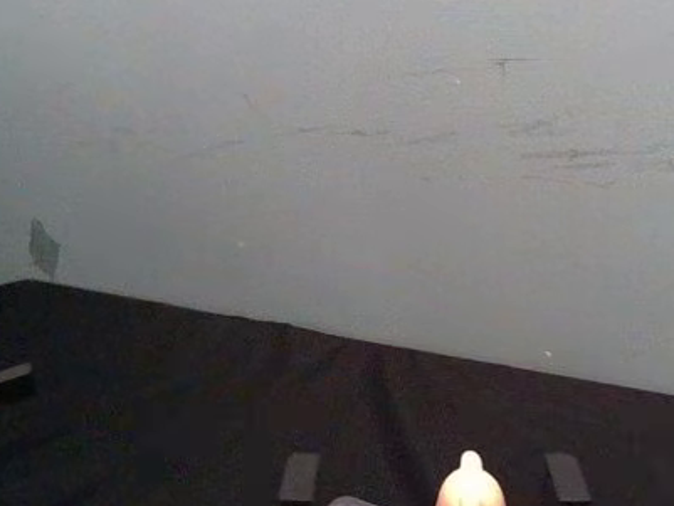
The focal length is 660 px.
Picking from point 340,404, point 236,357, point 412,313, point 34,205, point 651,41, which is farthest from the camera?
point 34,205

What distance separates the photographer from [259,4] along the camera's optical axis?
1.638 ft

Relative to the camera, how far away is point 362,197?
51.2 cm

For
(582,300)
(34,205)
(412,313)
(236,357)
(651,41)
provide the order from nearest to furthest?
(651,41) → (582,300) → (412,313) → (236,357) → (34,205)

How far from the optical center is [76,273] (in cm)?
80.5

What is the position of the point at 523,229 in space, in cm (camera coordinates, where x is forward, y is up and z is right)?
(44.0, 1.6, 12.7)

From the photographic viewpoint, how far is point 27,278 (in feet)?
2.882

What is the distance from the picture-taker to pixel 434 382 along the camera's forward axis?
1.550 ft

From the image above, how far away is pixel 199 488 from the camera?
16.76 inches

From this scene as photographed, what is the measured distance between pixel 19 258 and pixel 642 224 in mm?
761

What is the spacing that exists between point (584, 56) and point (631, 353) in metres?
0.196

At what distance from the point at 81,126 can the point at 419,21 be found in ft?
1.315

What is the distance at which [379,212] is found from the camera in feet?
1.665

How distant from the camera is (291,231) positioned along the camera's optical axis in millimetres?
571

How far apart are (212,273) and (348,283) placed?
0.164 meters

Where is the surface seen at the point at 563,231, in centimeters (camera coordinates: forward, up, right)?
(42.3, 1.4, 14.9)

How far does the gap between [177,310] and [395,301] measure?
0.866ft

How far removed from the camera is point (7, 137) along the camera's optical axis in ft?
2.540

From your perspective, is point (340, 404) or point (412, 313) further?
point (412, 313)

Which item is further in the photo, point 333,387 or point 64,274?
point 64,274

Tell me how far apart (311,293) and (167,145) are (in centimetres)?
19.2

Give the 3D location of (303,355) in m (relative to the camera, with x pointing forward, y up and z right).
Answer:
(0.547, -0.084, -0.027)
